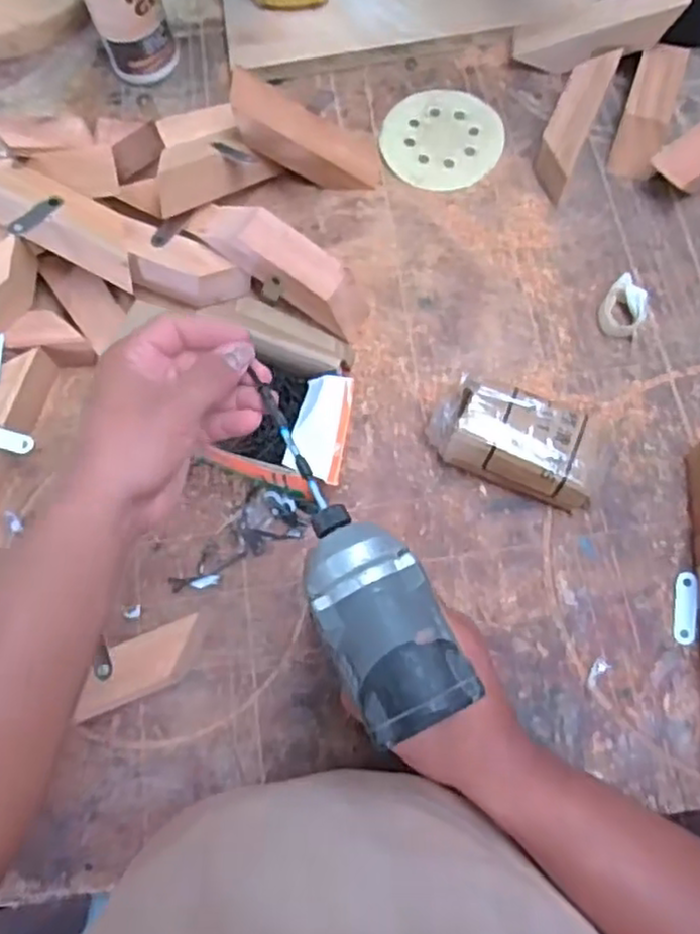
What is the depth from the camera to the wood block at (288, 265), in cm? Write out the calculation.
Edges: (203, 207), (362, 325)
Physical size across the line of sight ~ 17.5 cm
Size in pixels = sqrt((362 - 203)**2 + (325 - 207)**2) = 198 px
Focal length ~ 700 px
Distance from the camera = focal length * physical size / size in pixels = 700 * 17.5 / 198 = 61.9 cm
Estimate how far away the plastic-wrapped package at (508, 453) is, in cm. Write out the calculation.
Edges: (430, 417), (587, 471)
Physical size across the line of sight ~ 13.6 cm
Size in pixels = sqrt((587 - 430)**2 + (471 - 417)**2) = 166 px
Distance from the camera = focal length * physical size / size in pixels = 700 * 13.6 / 166 = 57.3 cm
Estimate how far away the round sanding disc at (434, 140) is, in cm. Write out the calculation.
Edges: (378, 140), (505, 140)
Physical size across the line of sight ~ 12.7 cm
Size in pixels = 505 - 378 = 127 px
Distance from the camera = focal length * physical size / size in pixels = 700 * 12.7 / 127 = 70.0 cm
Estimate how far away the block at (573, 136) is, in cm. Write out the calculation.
Edges: (621, 48), (554, 204)
Physical size across the line of sight ~ 16.3 cm
Size in pixels = sqrt((621 - 554)**2 + (204 - 48)**2) = 170 px
Distance from the camera = focal length * physical size / size in pixels = 700 * 16.3 / 170 = 67.1 cm
